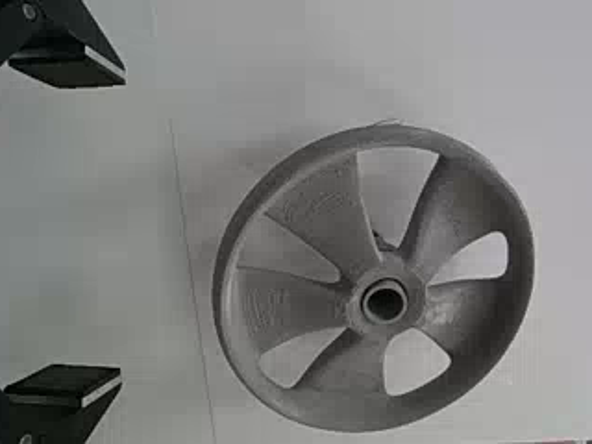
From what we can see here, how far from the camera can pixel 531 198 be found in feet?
1.38

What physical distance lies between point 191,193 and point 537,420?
0.53 meters

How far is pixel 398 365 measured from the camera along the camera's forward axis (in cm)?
48.6

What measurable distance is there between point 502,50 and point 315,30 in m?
0.18

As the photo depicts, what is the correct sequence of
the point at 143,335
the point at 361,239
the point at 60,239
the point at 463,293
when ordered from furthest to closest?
the point at 143,335
the point at 60,239
the point at 463,293
the point at 361,239

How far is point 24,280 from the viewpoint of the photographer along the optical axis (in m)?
0.46

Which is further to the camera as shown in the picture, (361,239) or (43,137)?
(43,137)

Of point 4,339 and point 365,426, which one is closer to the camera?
point 365,426

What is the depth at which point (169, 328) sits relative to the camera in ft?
1.56

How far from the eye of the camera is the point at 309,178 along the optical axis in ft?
1.05

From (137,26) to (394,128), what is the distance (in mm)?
259

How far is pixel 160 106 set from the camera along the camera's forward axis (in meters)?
0.40

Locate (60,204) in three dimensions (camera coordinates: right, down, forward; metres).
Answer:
(-0.250, -0.019, 0.432)

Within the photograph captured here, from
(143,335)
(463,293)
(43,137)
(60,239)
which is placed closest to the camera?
(463,293)

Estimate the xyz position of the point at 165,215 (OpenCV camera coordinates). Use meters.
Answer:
(-0.139, -0.007, 0.433)

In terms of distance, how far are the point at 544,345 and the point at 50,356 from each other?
0.60 metres

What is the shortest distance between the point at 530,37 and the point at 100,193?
1.495ft

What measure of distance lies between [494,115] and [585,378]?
1.198 feet

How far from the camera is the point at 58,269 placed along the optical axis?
455 mm

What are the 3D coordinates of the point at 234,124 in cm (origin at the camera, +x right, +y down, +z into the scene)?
(-6.1, -9.7, 40.2)

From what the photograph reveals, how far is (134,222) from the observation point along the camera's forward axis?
17.16 inches

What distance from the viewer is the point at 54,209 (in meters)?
0.43

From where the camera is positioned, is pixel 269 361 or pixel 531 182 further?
pixel 269 361
